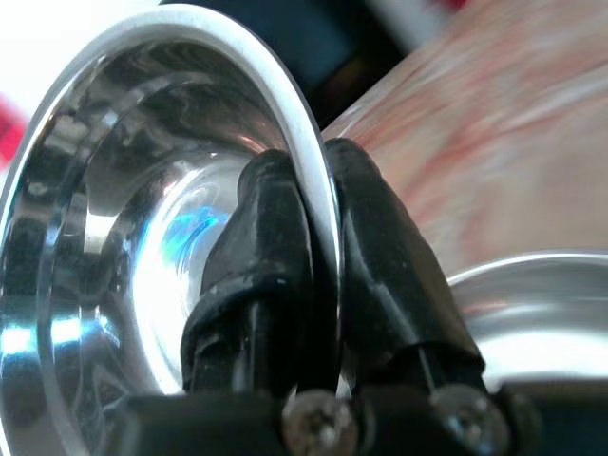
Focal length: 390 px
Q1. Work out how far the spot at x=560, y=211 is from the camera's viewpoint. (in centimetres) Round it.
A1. About 24 centimetres.

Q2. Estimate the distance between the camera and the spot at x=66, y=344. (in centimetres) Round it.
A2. Looks like 15 centimetres.

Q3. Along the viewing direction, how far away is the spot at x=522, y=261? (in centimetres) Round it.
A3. About 20 centimetres.

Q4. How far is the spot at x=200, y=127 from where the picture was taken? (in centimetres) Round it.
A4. It's roughly 13 centimetres from the lens.

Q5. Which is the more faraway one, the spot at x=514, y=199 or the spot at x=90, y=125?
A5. the spot at x=514, y=199

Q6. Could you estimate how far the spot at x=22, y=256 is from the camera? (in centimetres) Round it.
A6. It's roughly 14 centimetres from the lens.

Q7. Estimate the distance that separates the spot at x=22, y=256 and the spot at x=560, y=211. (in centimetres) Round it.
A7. Roughly 28 centimetres.

